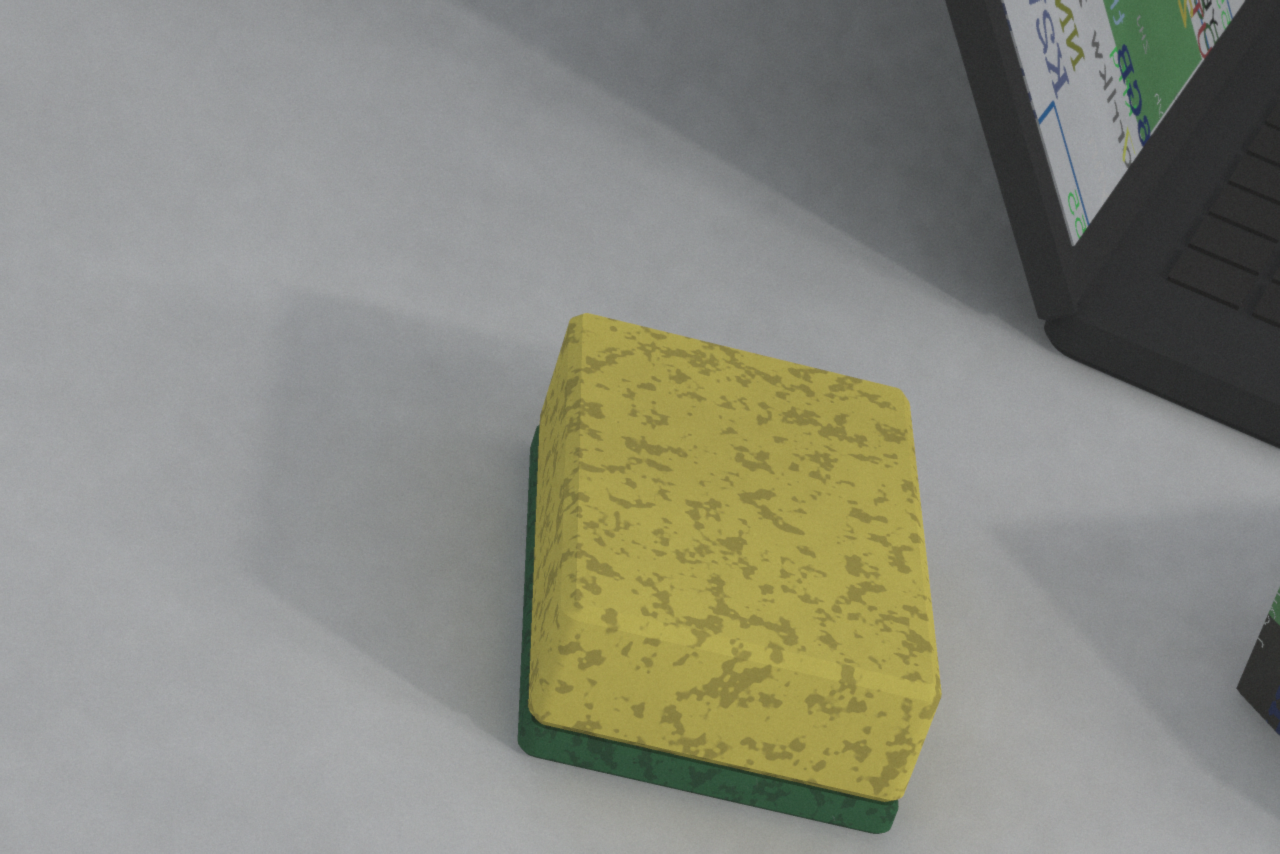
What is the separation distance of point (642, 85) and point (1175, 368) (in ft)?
0.45

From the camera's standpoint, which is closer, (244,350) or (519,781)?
(519,781)

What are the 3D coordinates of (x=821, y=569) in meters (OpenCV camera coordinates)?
(0.030, 0.024, 0.690)

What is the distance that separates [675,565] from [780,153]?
225mm

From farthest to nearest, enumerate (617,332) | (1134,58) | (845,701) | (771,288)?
(1134,58)
(771,288)
(617,332)
(845,701)

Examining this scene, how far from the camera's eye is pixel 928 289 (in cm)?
85.3

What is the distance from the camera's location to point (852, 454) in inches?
28.54

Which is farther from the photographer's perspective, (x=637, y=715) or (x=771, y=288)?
(x=771, y=288)

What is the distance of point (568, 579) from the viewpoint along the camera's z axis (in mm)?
668

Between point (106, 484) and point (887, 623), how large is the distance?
13.6cm

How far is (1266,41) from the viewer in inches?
38.63

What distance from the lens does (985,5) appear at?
81.7cm

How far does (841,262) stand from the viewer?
852 millimetres

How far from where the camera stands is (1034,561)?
0.77 m

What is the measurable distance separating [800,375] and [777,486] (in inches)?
1.59

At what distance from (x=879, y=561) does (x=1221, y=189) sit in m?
0.24

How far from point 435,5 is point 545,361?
144 millimetres

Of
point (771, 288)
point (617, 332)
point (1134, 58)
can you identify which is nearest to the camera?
point (617, 332)

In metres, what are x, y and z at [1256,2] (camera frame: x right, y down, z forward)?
(0.147, -0.101, 0.987)

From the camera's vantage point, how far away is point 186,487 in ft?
2.34

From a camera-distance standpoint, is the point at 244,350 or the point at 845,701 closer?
the point at 845,701

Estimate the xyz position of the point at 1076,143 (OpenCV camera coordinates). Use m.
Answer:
(0.090, -0.058, 0.852)

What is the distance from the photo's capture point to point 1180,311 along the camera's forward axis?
84.9cm
